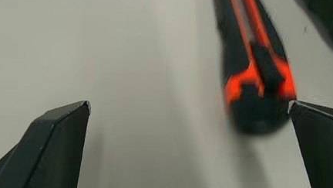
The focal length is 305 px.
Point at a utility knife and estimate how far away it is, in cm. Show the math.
Location: (252, 57)
Opposite edges: (222, 49), (281, 42)
Span in pixels = √((281 − 222)² + (49 − 42)²) = 59 px
Actual span ≈ 3.2 cm
Depth = focal length × actual span / span in pixels = 305 × 3.2 / 59 = 16.5 cm
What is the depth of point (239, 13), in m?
0.177
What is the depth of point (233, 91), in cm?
14.4
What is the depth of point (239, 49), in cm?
15.5
